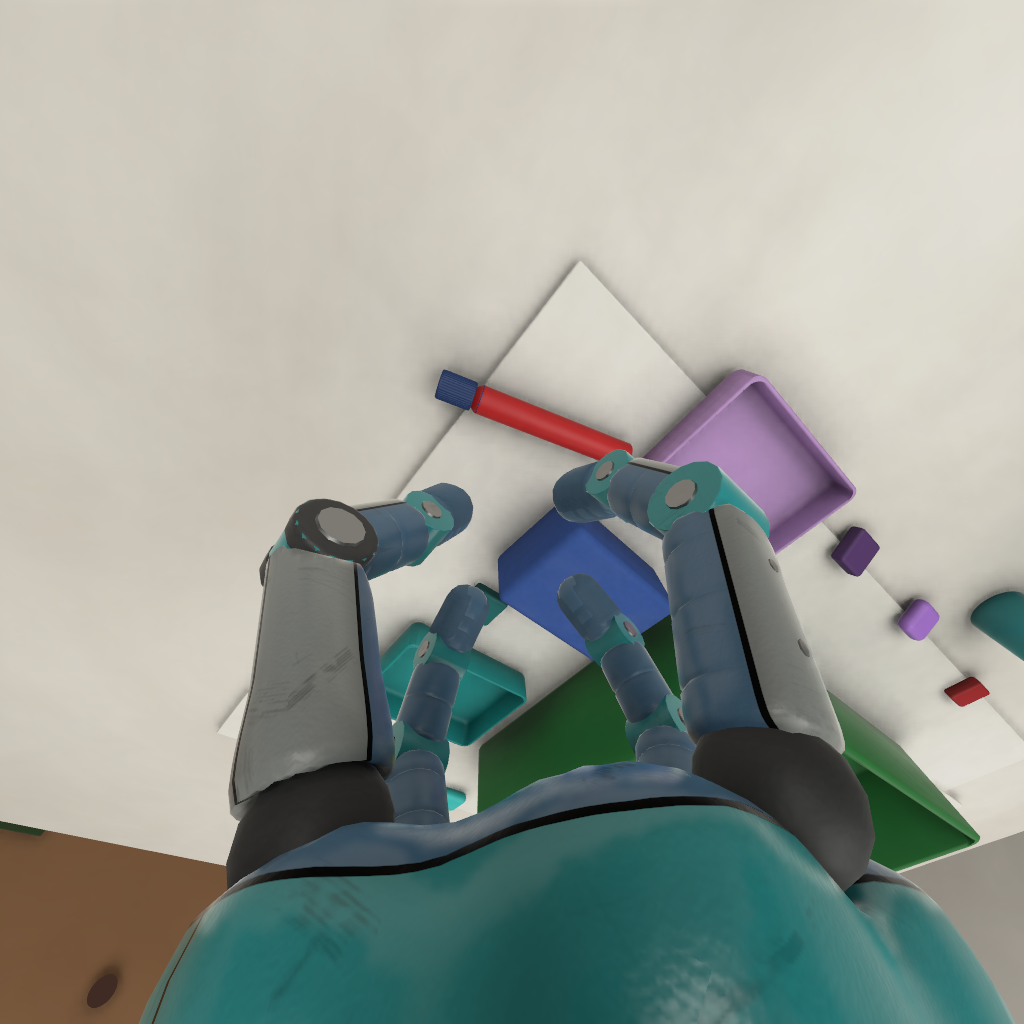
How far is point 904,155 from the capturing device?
0.202m

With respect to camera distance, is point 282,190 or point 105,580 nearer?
point 282,190

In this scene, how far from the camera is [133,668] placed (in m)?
0.365

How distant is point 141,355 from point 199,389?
0.032 meters

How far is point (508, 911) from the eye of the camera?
0.98 inches

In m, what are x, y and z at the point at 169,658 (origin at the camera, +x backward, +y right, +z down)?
(-0.361, -0.318, 0.136)

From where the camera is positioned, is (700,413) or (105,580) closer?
(700,413)

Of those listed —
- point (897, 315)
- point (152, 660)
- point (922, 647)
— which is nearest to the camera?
point (897, 315)

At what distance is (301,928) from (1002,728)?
818mm

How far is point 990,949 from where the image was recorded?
3.991 ft

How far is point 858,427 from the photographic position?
27.8 cm

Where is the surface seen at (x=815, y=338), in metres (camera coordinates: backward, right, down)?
(-0.246, 0.192, -0.110)

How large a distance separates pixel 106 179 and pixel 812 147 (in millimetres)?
353

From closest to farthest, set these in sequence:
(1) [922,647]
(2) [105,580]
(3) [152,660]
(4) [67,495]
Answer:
(4) [67,495], (2) [105,580], (3) [152,660], (1) [922,647]

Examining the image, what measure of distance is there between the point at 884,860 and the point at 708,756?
687mm

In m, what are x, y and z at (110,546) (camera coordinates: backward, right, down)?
(-0.297, -0.306, 0.026)

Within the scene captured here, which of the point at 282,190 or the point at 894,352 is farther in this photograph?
the point at 894,352

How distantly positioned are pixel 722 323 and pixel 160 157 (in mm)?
308

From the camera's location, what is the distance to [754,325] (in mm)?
240

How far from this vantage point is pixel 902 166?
20.4cm

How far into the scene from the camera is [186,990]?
0.028 m

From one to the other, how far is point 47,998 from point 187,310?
1.167m

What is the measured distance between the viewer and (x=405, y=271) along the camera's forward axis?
8.53 inches
